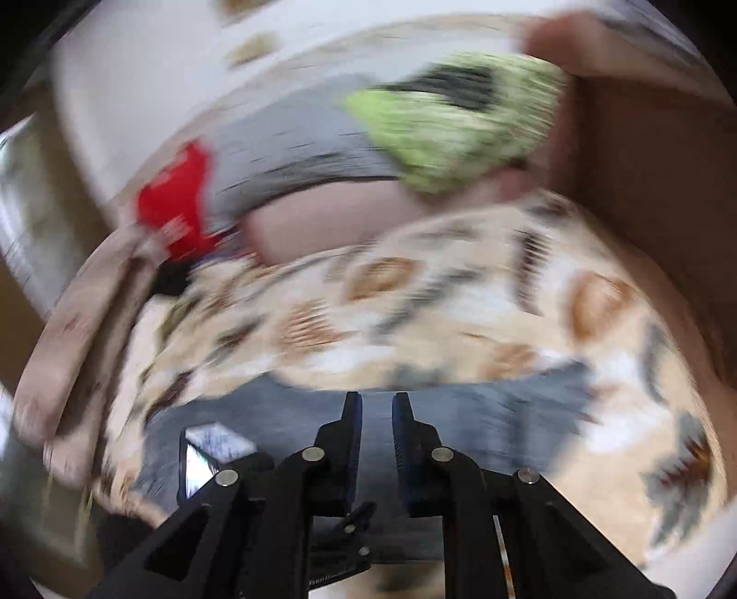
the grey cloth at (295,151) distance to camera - 59.5 centimeters
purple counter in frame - No
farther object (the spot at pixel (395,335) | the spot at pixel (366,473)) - The spot at pixel (395,335)
